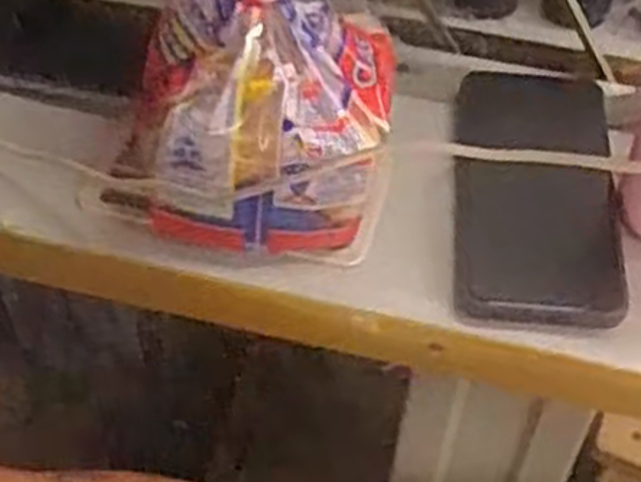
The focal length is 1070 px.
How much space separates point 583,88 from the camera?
2.017 feet

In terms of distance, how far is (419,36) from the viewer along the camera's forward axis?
25.21 inches

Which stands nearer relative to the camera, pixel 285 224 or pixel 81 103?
pixel 285 224

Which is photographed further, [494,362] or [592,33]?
[592,33]

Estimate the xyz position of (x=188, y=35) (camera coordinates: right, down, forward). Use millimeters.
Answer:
(-61, -95, 495)

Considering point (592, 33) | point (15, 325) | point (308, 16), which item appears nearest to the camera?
point (308, 16)

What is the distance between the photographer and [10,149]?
54.4cm

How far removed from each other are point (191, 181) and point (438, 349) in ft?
0.466

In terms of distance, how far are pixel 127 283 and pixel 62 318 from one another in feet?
1.742

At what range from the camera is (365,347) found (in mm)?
520

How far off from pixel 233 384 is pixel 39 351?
0.241 m

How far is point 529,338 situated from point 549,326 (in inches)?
0.51

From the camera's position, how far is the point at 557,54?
2.108ft

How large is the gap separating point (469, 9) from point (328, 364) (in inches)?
24.01

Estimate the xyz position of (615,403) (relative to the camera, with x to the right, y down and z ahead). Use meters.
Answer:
(0.141, 0.078, 0.513)

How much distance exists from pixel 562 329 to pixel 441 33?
0.218m

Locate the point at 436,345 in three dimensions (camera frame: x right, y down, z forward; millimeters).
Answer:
(56, 50, 513)

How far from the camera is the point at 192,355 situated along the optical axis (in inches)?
47.82

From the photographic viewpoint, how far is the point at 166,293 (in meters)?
0.526

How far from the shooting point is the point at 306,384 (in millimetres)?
1199

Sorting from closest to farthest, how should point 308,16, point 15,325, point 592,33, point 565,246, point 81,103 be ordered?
point 308,16
point 81,103
point 592,33
point 565,246
point 15,325

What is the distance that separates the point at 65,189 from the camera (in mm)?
538

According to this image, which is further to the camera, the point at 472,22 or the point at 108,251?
the point at 472,22
